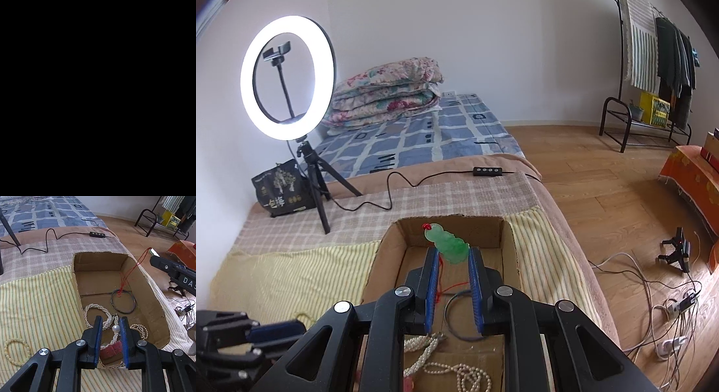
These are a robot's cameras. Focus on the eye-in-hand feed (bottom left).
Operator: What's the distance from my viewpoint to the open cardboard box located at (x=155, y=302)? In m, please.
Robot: 0.267 m
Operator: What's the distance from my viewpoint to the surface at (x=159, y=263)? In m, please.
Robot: 0.158 m
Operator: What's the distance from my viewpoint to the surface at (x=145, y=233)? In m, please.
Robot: 1.595 m
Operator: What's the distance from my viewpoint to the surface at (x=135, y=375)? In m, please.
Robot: 0.207 m
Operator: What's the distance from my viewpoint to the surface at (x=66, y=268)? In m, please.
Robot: 0.323 m
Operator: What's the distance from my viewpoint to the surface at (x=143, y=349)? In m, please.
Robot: 0.068 m
